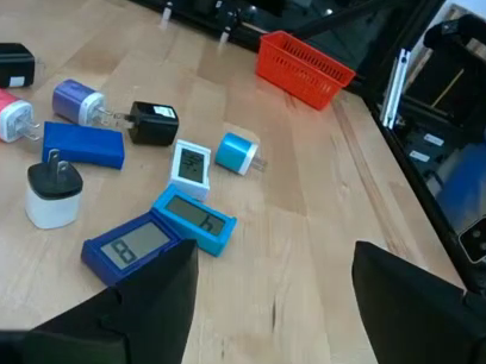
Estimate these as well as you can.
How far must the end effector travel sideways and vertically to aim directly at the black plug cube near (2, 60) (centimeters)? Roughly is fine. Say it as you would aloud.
twenty-two centimetres left and five centimetres up
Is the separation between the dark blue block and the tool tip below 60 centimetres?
yep
